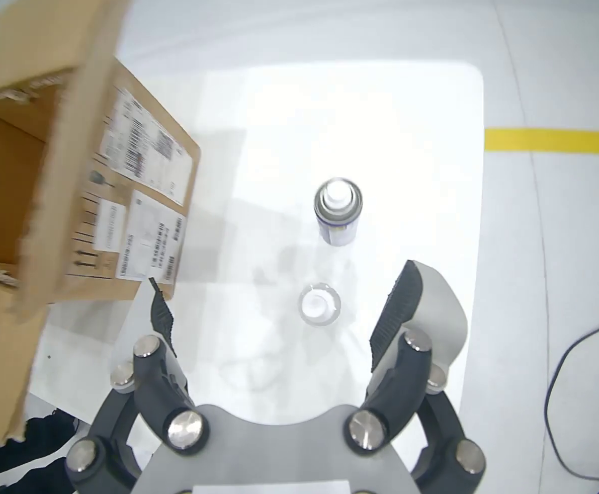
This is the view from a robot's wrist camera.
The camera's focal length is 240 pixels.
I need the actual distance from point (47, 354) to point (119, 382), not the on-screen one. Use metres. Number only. 0.481
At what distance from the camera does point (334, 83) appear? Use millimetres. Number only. 352
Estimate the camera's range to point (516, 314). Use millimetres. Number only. 760
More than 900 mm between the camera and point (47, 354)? Nope
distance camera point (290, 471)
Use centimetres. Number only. 4.9
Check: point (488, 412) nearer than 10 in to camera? Nope
